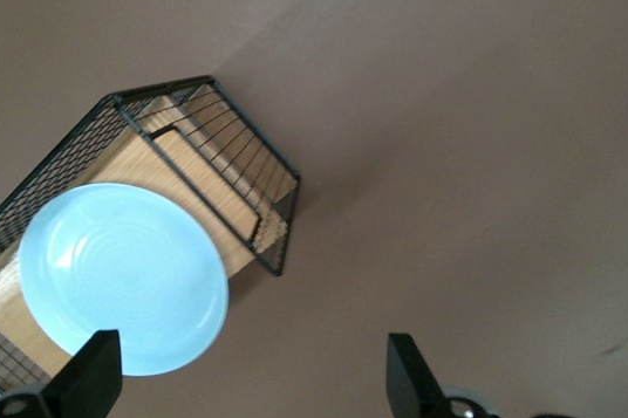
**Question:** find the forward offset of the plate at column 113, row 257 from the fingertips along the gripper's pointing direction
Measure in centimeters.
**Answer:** ~21.1 cm

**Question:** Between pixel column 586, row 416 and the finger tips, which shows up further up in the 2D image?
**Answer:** the finger tips

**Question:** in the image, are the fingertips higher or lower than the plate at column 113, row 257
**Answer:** lower

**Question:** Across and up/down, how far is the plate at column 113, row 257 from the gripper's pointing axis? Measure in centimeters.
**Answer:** 13.3 cm to the left; 2.9 cm down

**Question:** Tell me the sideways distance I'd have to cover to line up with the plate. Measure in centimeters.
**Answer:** 13.3 cm to the left

